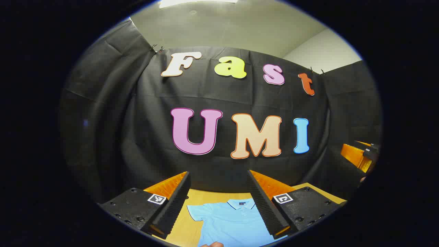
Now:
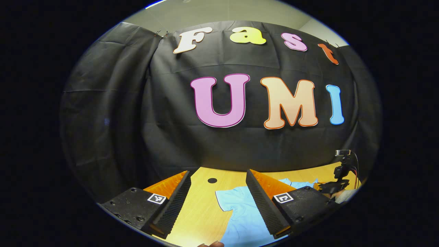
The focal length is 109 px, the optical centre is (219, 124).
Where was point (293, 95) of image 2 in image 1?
[259, 130]
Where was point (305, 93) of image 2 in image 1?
[271, 128]
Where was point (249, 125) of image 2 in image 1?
[218, 154]
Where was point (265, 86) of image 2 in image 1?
[235, 122]
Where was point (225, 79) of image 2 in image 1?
[201, 113]
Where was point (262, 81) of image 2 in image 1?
[233, 117]
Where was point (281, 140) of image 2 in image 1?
[246, 167]
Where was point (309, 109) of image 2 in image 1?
[273, 142]
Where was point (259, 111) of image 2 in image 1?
[227, 143]
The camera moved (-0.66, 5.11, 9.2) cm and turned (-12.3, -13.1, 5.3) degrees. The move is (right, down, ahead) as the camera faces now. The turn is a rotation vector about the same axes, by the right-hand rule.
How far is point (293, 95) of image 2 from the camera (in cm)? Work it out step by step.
Match in image 1: (259, 130)
Lens distortion: too large to triangulate
Depth by eye ≈ 46.3 cm
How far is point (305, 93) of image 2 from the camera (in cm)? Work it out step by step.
Match in image 1: (271, 128)
Lens distortion: too large to triangulate
Depth by eye ≈ 43.4 cm
